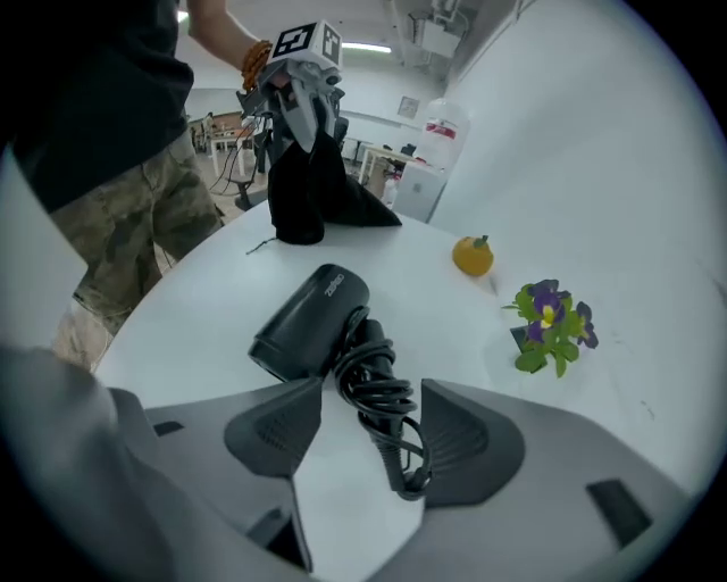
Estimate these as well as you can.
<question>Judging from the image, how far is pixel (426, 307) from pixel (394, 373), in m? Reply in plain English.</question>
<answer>Roughly 0.125 m.</answer>
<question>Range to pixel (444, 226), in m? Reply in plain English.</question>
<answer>0.832 m from the camera.</answer>
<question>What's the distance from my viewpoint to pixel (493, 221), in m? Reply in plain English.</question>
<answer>The camera is 0.426 m from pixel (493, 221).</answer>
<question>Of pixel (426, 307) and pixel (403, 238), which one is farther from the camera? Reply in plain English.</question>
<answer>Pixel (403, 238) is deeper.</answer>
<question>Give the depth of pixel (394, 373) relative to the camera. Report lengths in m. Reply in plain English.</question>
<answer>0.189 m.</answer>
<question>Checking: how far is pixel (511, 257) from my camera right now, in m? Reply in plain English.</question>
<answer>I'd say 0.324 m.</answer>
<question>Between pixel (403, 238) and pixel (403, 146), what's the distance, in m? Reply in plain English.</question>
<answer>4.949 m</answer>
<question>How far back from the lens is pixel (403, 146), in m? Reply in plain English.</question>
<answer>3.621 m, roughly.</answer>
